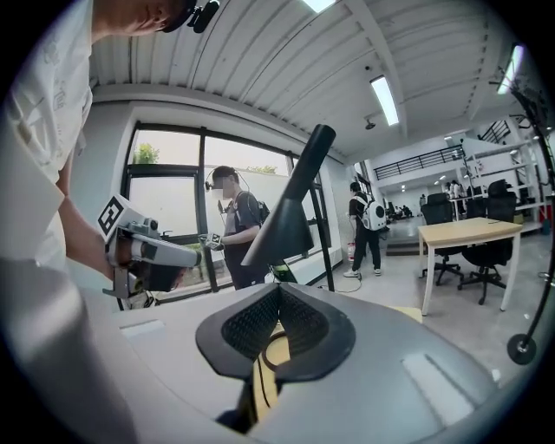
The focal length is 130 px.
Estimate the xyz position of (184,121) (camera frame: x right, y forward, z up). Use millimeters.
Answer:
(-1279, 1289, 1318)

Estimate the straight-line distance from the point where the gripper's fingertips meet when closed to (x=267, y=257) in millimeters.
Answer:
108

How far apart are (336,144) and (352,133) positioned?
52.1cm

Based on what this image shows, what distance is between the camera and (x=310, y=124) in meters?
2.177

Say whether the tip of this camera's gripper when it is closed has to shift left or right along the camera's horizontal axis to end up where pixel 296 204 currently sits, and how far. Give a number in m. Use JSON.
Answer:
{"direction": "right", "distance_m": 0.038}

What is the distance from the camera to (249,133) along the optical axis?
6.111 ft

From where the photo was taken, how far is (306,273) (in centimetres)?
199.2

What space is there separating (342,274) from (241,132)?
303.2 centimetres

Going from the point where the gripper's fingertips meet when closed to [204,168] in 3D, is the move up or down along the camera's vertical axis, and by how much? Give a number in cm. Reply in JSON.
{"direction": "up", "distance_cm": 69.9}

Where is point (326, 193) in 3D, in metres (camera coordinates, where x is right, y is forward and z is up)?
(1.153, 3.032, 0.617)

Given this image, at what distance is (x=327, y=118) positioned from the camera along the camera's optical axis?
6.570 ft

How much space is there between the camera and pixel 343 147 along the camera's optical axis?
3.095 meters

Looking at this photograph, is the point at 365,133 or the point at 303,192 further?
the point at 365,133

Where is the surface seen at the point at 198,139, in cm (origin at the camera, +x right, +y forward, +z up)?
(-114.9, 151.7, 114.1)

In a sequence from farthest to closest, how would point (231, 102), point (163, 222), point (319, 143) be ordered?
point (231, 102), point (163, 222), point (319, 143)

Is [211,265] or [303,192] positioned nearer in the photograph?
[303,192]

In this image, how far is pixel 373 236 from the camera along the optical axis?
74.71 inches

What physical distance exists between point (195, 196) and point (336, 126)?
2.856 metres

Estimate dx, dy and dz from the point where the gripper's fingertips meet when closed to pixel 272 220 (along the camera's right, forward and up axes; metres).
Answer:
(-0.004, 0.126, 0.050)

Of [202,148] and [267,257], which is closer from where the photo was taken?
[267,257]

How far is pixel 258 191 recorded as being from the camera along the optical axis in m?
2.071

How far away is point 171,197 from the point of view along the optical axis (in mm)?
1266

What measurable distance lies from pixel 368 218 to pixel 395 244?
6.137ft

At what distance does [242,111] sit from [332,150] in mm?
2585

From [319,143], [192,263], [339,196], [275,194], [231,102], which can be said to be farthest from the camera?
[339,196]

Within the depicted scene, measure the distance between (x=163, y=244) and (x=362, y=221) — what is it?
7.547 feet

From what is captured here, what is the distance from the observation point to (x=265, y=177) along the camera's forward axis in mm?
2193
